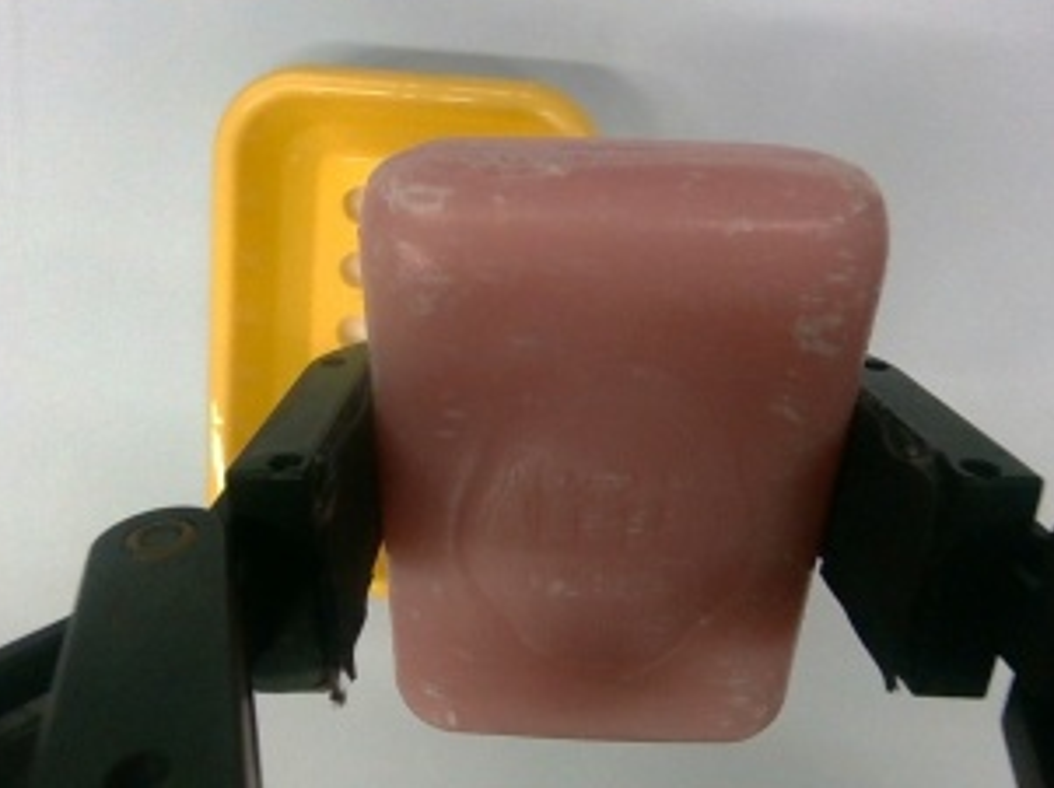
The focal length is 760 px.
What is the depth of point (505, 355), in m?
0.078
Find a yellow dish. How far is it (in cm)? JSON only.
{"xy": [320, 120], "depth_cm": 18.8}
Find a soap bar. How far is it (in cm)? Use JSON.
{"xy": [625, 288], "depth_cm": 7.5}
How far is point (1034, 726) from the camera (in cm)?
6.6
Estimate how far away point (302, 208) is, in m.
0.201
